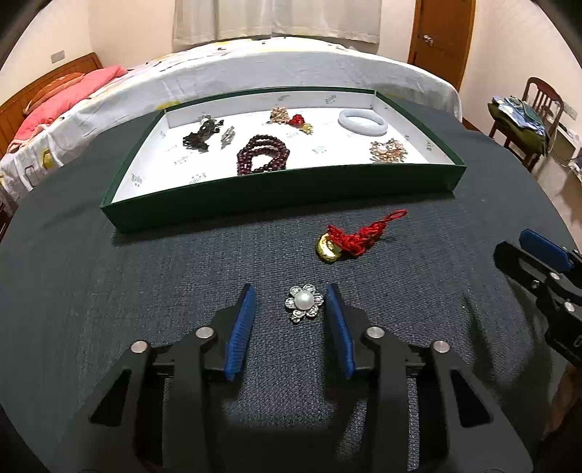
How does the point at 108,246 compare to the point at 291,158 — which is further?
the point at 291,158

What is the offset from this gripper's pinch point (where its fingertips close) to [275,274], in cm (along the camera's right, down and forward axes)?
(-0.9, -1.1, 0.4)

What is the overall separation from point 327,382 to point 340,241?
3.30 inches

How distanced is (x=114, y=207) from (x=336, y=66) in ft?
1.721

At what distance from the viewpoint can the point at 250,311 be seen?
0.335ft

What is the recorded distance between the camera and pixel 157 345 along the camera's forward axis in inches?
4.06

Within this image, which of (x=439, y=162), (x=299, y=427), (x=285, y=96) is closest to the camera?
(x=299, y=427)

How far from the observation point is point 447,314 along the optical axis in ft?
0.376

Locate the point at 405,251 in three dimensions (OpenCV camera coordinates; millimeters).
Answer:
(81, 12, 145)

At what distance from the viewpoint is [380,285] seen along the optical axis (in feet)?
0.427

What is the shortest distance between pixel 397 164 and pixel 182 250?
0.550 ft

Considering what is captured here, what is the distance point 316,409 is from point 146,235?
166 mm

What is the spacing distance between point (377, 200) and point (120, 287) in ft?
0.693

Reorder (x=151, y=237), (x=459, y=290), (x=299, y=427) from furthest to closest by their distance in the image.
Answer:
(x=151, y=237)
(x=459, y=290)
(x=299, y=427)

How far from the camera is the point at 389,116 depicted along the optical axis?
0.270 metres

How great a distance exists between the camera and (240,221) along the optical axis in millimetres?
160

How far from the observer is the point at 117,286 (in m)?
0.124

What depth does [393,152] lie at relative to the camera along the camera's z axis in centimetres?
20.7

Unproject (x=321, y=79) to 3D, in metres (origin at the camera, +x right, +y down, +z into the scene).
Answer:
(0.068, -0.360, 0.426)

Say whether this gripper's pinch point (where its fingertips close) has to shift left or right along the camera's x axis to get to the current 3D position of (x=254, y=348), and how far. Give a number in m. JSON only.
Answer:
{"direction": "left", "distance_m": 0.019}

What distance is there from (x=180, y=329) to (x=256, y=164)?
15.4 cm

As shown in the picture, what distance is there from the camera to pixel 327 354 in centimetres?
10.6

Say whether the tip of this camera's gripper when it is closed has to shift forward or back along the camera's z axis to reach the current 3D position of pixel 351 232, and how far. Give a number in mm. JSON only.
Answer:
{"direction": "forward", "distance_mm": 25}

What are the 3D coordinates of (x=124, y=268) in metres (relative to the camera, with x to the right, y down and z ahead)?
(-0.125, 0.025, 0.133)

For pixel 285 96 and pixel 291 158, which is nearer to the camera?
pixel 291 158

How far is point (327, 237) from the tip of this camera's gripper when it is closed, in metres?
0.043

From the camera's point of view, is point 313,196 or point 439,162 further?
point 439,162
